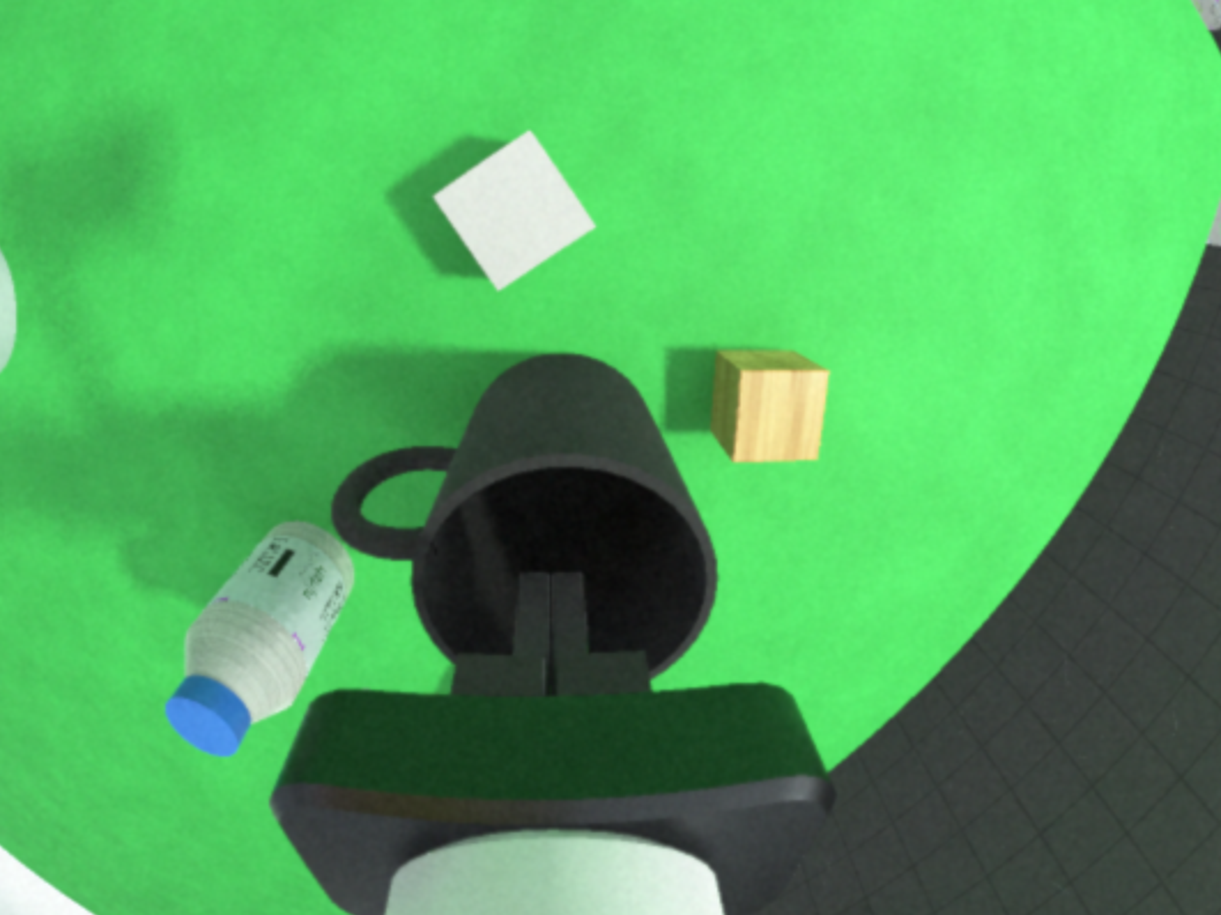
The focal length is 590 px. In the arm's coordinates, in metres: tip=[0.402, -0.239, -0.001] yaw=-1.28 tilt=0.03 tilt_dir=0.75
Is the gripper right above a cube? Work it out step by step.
Cube: at (766, 405)
Going straight down, the gripper lands at: (553, 462)
Offset right in the image: about 0.079 m
Offset up in the image: about 0.034 m
Image right, in the arm's axes = (cos(yaw), sin(yaw)) = (cos(-1.28), sin(-1.28)) = (0.287, -0.958)
Image up, in the arm's axes = (-sin(yaw), cos(yaw)) = (0.958, 0.287)
Move = offset right * image right + offset up * image up = 0.079 * (0.287, -0.958) + 0.034 * (0.958, 0.287) = (0.055, -0.066) m
New position = tip + move = (0.402, -0.239) + (0.055, -0.066) = (0.457, -0.305) m
Distance to move = sqrt(0.055^2 + (-0.066)^2) = 0.086 m
Lined up (within 0.02 m)? 0.086 >= 0.02, so no
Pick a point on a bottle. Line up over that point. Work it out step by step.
Bottle: at (260, 635)
Going straight down, the gripper lands at: (553, 462)
Offset right in the image: about -0.109 m
Offset up in the image: about -0.038 m
Image right, in the arm's axes = (cos(yaw), sin(yaw)) = (cos(-1.28), sin(-1.28)) = (0.287, -0.958)
Image up, in the arm's axes = (-sin(yaw), cos(yaw)) = (0.958, 0.287)
Move = offset right * image right + offset up * image up = -0.109 * (0.287, -0.958) + (-0.038) * (0.958, 0.287) = (-0.068, 0.094) m
New position = tip + move = (0.402, -0.239) + (-0.068, 0.094) = (0.334, -0.145) m
Distance to move = sqrt((-0.068)^2 + 0.094^2) = 0.116 m
Already lined up (within 0.02 m)? 0.116 >= 0.02, so no
